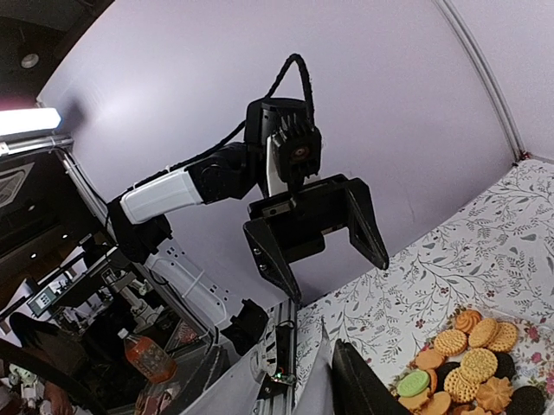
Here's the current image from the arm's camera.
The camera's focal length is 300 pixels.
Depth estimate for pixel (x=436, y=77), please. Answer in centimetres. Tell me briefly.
Pixel (x=436, y=77) lies at roughly 58.2 centimetres from the camera.

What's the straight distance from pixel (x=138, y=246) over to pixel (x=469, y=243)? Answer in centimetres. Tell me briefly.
Pixel (x=138, y=246) and pixel (x=469, y=243) are 61.9 centimetres apart.

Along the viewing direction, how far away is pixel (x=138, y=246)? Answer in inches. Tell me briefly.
The range from the camera to pixel (x=138, y=246) is 18.7 inches.

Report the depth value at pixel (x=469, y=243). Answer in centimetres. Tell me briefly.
The distance from the camera to pixel (x=469, y=243) is 49.1 centimetres.

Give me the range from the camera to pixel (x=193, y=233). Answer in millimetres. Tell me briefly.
The camera sees pixel (x=193, y=233) at a depth of 748 millimetres.

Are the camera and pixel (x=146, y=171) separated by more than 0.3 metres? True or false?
True

